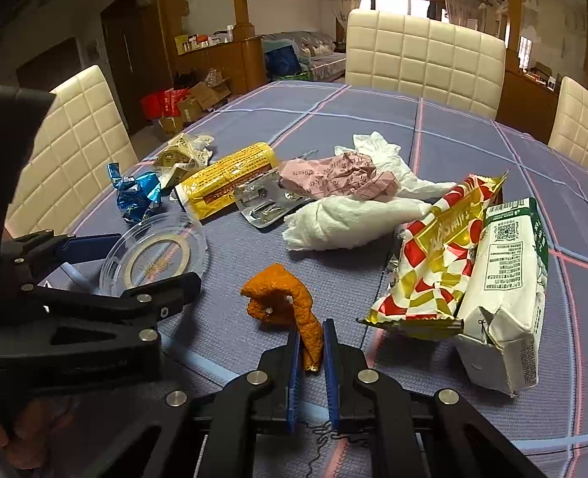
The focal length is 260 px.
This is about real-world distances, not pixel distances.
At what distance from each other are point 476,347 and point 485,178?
176 millimetres

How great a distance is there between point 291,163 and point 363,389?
14.8cm

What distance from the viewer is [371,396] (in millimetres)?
64

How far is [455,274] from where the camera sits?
123 millimetres

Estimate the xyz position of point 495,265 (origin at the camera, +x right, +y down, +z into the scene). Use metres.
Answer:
(0.092, 0.010, 0.093)

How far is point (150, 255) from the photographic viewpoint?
0.573ft

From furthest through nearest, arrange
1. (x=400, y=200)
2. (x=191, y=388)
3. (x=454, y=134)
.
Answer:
(x=454, y=134), (x=400, y=200), (x=191, y=388)

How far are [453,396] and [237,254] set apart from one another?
0.144 meters

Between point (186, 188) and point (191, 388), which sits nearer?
point (191, 388)

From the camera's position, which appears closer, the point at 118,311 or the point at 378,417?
the point at 378,417

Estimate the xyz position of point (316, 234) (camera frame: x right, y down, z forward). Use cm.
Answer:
(1.2, -0.3, 14.3)

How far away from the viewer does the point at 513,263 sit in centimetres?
8.4

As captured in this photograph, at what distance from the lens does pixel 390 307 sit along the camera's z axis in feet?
0.323

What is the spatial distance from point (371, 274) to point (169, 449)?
13.4 centimetres

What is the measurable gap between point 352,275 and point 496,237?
8.6 centimetres

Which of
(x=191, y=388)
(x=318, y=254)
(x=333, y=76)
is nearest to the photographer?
(x=191, y=388)

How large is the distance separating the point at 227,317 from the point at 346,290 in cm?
6.8

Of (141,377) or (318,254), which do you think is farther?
(318,254)

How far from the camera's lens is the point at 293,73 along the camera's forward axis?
7.530 ft

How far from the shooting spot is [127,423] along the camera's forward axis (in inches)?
3.58

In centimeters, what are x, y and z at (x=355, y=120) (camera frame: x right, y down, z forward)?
(7.9, -15.9, 31.5)

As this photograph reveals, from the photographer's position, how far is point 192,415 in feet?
0.192

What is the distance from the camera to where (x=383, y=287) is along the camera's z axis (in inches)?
5.52
